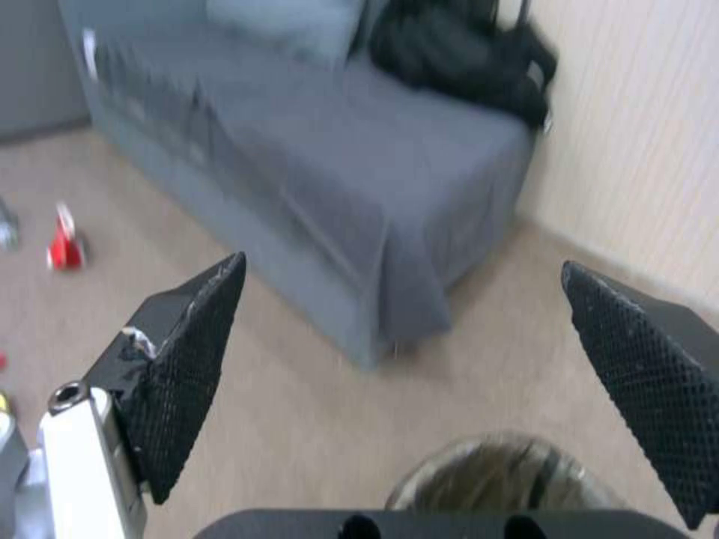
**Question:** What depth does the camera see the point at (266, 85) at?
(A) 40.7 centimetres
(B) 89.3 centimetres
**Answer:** (B) 89.3 centimetres

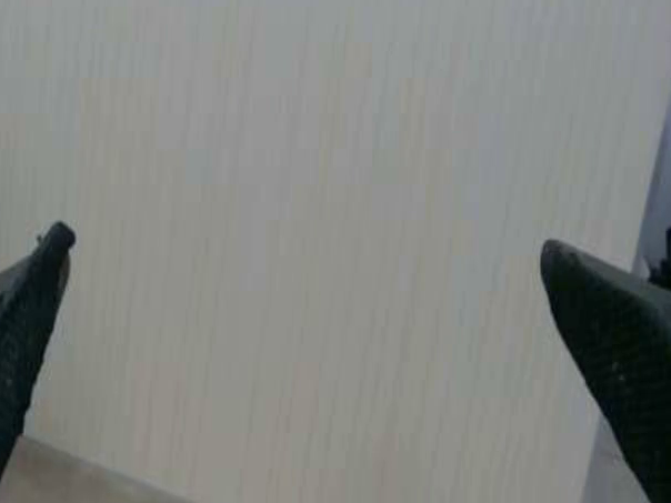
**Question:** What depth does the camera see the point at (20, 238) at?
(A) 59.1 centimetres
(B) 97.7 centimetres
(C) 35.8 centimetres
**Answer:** (B) 97.7 centimetres

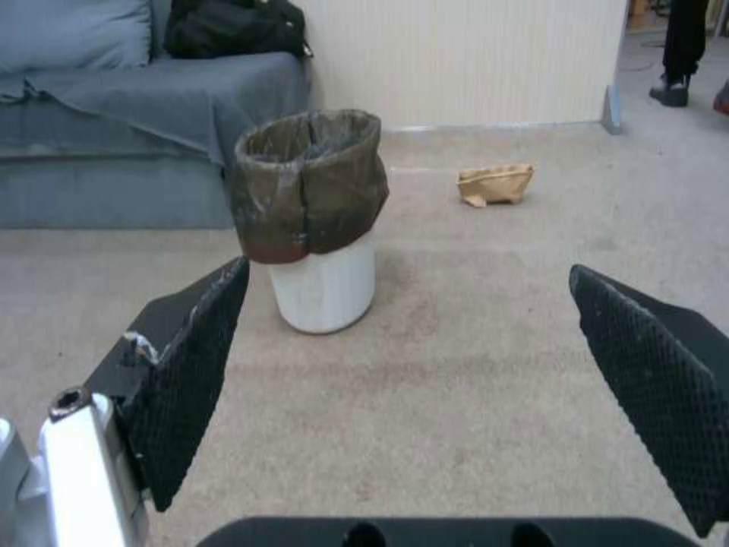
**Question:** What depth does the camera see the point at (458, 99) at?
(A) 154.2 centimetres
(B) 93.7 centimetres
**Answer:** (A) 154.2 centimetres

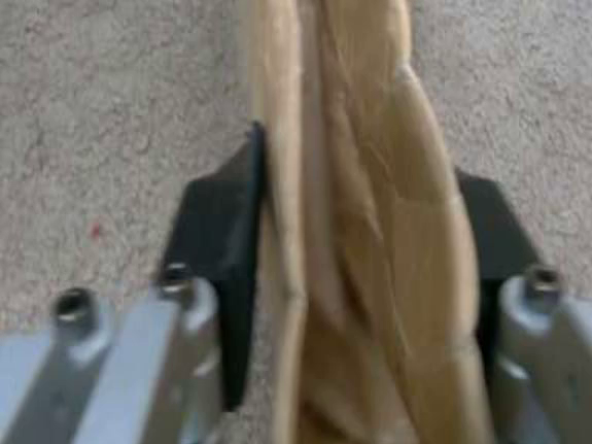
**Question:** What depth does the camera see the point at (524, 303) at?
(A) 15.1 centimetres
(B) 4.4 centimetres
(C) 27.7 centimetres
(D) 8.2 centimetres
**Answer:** (D) 8.2 centimetres

